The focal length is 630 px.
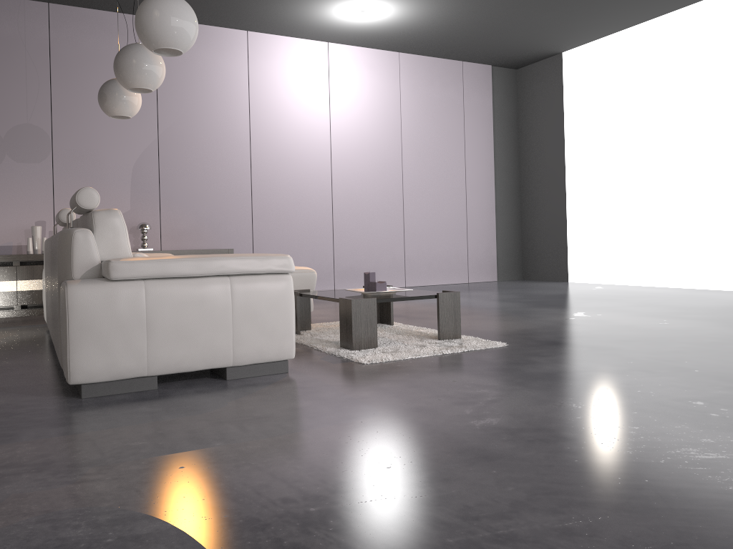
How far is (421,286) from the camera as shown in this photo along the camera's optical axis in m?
8.22

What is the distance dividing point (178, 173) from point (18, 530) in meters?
5.75

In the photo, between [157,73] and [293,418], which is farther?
[157,73]

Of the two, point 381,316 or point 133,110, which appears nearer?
point 381,316

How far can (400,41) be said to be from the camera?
7626mm

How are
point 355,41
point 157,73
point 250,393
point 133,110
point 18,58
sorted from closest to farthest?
1. point 250,393
2. point 157,73
3. point 133,110
4. point 18,58
5. point 355,41

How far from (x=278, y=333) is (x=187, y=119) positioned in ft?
15.2

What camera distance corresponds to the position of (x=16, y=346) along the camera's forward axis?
3.87 metres

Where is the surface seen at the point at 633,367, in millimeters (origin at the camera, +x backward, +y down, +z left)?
(-2753, 542, -1161)

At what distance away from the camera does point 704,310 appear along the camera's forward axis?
4766 mm

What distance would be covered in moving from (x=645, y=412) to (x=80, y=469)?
1699 millimetres

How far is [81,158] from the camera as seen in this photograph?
6300 mm

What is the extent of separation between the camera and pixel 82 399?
243 cm

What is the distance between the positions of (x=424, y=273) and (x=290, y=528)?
7000 millimetres

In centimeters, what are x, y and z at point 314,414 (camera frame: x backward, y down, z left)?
(-213, 58, 17)

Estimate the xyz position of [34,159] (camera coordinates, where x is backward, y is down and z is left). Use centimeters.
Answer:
(-610, -80, 320)

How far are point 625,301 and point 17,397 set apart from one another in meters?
4.81

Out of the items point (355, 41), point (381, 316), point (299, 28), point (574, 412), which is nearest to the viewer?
point (574, 412)

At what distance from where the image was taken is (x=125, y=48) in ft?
12.6

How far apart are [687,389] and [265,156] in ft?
18.4

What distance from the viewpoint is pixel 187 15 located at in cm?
311

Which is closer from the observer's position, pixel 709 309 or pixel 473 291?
pixel 709 309

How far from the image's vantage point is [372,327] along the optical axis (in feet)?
11.0
